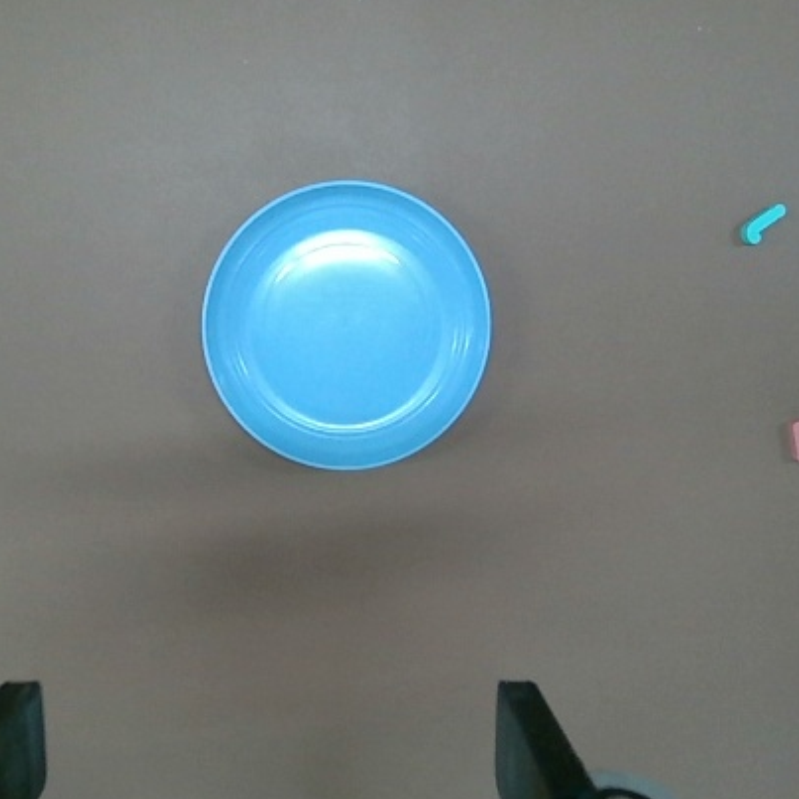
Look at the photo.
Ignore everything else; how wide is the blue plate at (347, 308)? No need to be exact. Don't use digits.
one hundred ninety-seven millimetres
